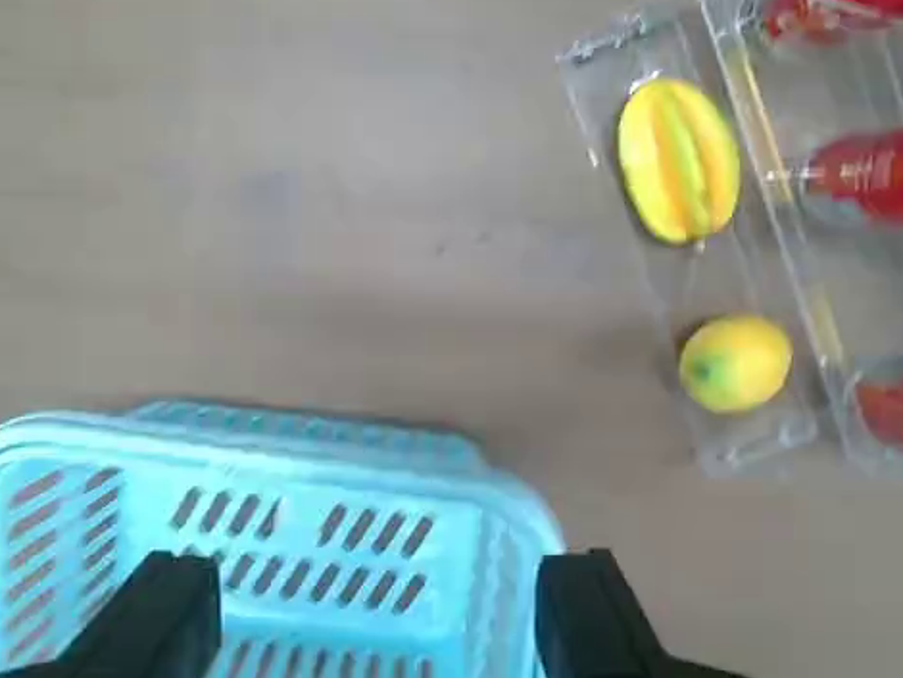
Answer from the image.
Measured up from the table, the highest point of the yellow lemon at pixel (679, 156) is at 0.067 m.
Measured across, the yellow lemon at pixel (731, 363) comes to 0.067 m.
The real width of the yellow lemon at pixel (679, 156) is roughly 0.074 m.
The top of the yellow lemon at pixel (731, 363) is 0.071 m above the table.
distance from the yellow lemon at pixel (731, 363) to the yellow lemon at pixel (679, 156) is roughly 0.133 m
